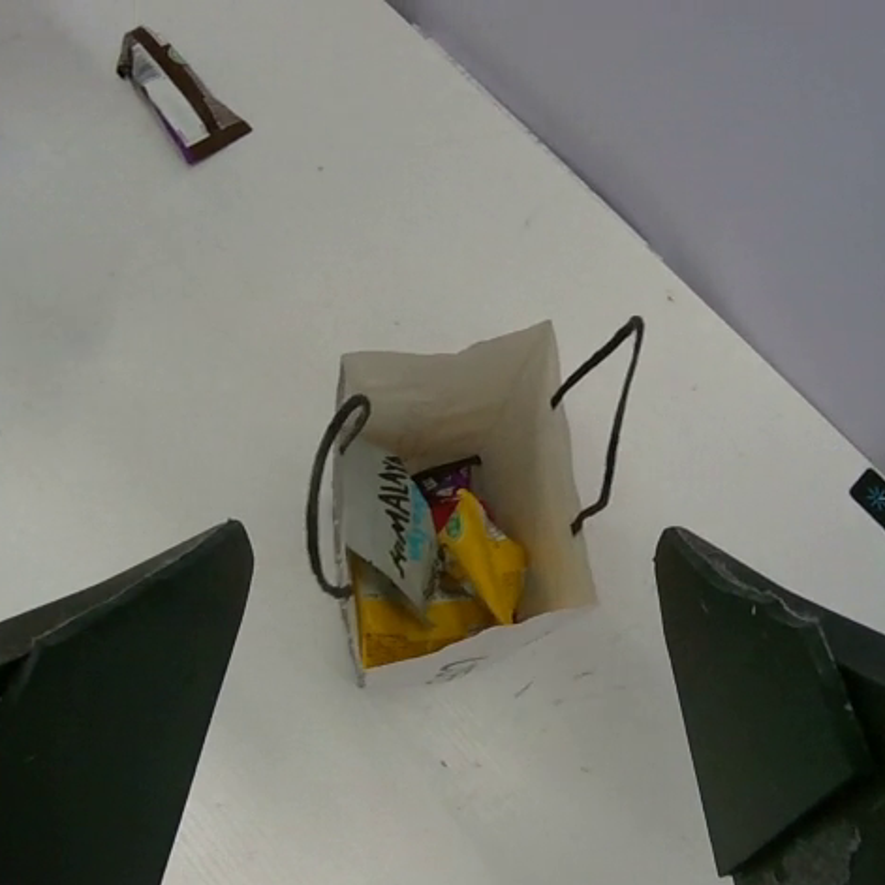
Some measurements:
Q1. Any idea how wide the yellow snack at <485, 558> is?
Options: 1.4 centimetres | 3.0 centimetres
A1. 3.0 centimetres

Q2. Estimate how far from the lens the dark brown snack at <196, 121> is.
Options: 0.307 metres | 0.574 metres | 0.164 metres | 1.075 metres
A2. 0.574 metres

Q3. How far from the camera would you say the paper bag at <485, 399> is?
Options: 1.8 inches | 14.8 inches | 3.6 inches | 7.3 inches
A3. 14.8 inches

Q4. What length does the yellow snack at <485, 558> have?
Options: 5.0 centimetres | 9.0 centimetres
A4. 5.0 centimetres

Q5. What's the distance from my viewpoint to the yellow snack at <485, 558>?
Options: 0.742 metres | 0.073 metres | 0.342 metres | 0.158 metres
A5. 0.342 metres

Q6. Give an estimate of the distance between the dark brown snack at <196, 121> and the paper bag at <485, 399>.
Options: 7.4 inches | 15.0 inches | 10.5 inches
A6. 15.0 inches

